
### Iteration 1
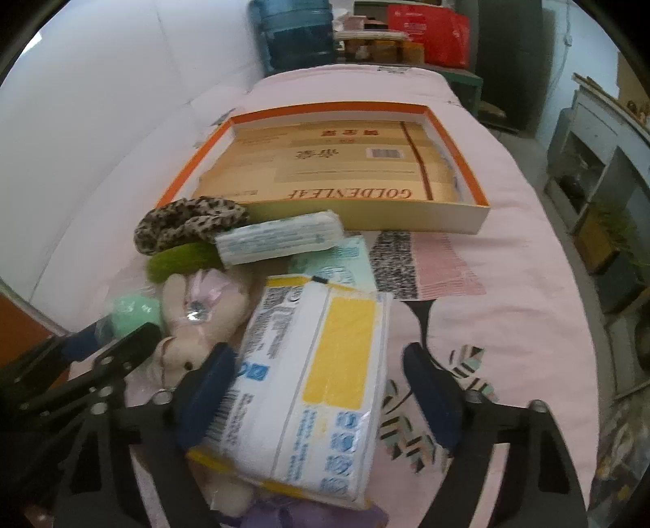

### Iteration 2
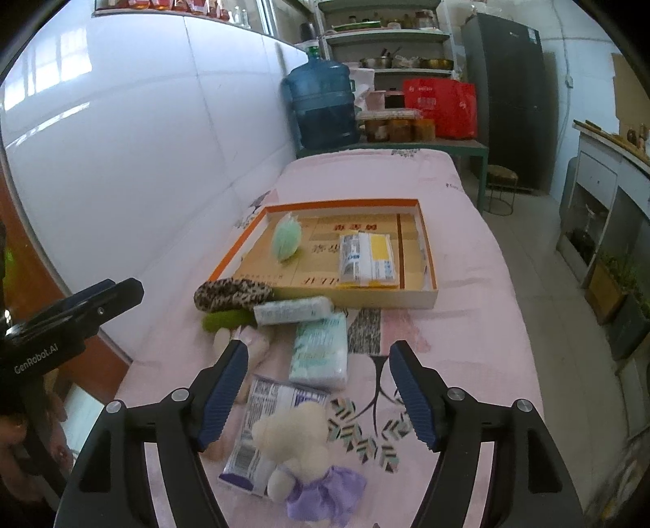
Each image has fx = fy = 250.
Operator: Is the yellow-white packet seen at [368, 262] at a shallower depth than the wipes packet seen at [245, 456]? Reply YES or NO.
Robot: NO.
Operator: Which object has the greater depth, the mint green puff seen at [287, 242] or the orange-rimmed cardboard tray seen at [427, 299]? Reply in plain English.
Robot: The mint green puff.
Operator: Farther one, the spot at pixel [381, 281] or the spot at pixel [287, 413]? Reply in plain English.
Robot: Probably the spot at pixel [381, 281].
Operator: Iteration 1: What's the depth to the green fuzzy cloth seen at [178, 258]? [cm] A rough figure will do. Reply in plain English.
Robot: Close to 16 cm.
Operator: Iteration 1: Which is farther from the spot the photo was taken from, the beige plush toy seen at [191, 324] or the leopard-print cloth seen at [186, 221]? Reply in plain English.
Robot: The leopard-print cloth is deeper.
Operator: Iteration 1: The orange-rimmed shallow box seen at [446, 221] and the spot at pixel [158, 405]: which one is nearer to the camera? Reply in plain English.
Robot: Should be the spot at pixel [158, 405].
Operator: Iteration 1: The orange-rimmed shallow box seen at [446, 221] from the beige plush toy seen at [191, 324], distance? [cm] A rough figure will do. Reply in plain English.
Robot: The distance is about 19 cm.
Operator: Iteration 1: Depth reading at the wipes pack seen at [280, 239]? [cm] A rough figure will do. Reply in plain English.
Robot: Roughly 14 cm.
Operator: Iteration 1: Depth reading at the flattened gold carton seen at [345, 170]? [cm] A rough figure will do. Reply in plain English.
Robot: Looks like 23 cm.
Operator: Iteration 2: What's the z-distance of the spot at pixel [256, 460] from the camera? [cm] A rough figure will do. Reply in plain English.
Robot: The spot at pixel [256, 460] sits about 16 cm away.
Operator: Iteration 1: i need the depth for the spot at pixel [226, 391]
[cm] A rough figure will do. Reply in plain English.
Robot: Roughly 9 cm from the viewpoint.
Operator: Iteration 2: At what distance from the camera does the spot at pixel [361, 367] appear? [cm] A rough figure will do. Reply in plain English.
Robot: It's about 24 cm away.
